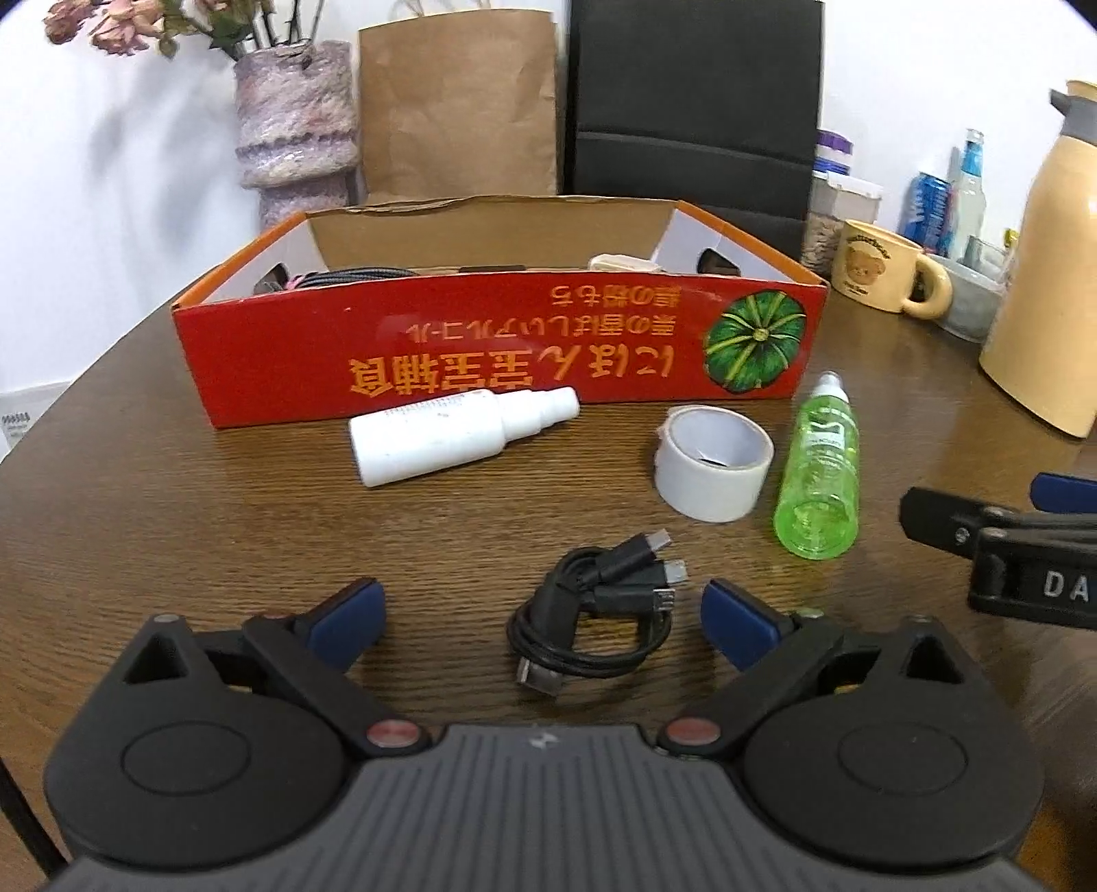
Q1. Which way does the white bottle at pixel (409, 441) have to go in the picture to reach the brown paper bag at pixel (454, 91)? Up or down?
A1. up

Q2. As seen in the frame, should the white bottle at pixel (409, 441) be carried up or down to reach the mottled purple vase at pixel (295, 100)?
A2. up

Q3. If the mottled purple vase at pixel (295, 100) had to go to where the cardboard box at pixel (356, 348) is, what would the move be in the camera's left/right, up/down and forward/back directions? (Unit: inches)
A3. right 5.8 inches, then down 11.1 inches, then back 5.2 inches

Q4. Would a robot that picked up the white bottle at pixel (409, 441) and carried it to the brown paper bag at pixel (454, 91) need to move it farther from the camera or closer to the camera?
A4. farther

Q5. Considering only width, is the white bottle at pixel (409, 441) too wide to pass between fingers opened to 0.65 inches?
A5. yes

